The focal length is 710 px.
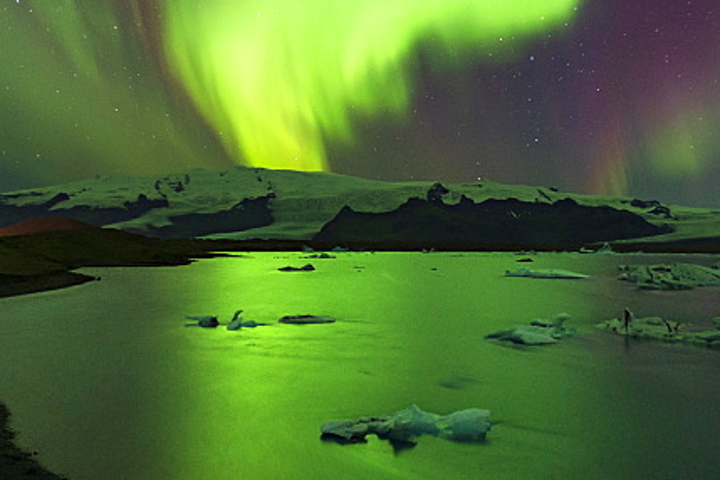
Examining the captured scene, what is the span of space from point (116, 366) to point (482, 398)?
35.1 feet

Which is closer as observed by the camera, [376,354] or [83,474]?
[83,474]

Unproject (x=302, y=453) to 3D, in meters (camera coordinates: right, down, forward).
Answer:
(-0.83, 3.52, 12.77)

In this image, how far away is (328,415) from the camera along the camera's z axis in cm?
1563

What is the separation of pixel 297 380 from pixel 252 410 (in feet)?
11.7

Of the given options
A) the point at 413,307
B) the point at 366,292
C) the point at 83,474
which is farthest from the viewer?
the point at 366,292

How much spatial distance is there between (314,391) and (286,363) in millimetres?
4377

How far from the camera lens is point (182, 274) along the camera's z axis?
77.1 meters

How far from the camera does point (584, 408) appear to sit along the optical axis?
15.5 m

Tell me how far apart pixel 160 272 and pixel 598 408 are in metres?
70.2

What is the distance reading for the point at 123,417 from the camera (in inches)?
613

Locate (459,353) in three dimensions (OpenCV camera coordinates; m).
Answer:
(3.47, 3.69, 24.01)

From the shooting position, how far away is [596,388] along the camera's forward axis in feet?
57.7

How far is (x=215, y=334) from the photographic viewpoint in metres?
29.6

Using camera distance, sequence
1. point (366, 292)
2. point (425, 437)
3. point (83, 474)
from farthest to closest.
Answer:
point (366, 292), point (425, 437), point (83, 474)

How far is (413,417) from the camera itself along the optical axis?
13.6m

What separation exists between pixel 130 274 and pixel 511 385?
63.6 metres

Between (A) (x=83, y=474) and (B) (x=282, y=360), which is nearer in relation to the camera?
(A) (x=83, y=474)

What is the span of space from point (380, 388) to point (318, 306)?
977 inches

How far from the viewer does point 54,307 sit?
39190 mm

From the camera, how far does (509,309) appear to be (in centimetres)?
3970

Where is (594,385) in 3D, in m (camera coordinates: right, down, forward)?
(6.07, 3.65, 17.98)

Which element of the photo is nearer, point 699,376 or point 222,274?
point 699,376
